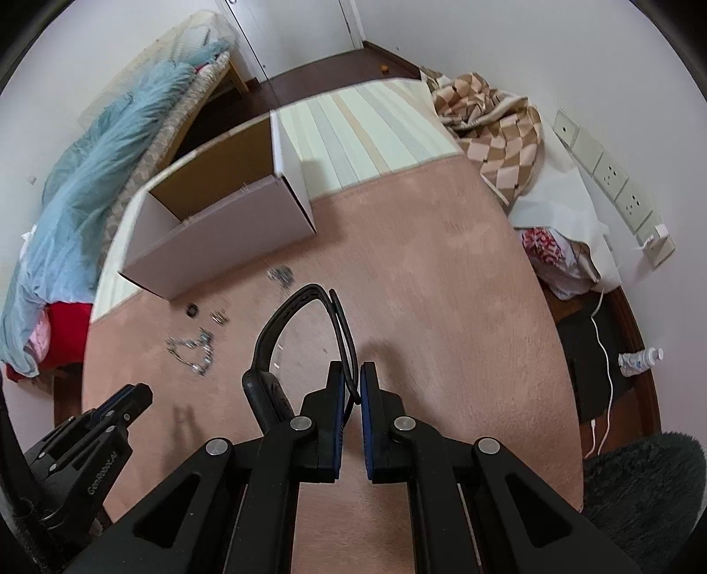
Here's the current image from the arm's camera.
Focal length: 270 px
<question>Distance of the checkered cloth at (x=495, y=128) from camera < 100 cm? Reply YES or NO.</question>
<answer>YES.</answer>
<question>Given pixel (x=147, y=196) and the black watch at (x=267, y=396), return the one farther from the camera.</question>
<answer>Pixel (x=147, y=196) is deeper.</answer>
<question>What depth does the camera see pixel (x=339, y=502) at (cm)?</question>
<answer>13.9 cm, roughly.</answer>
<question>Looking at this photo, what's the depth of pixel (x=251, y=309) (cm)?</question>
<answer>About 21.1 cm from the camera.</answer>
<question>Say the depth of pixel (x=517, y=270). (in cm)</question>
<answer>Depth: 17.0 cm.</answer>
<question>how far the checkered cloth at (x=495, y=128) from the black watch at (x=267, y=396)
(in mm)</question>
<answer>Roughly 761 mm.</answer>
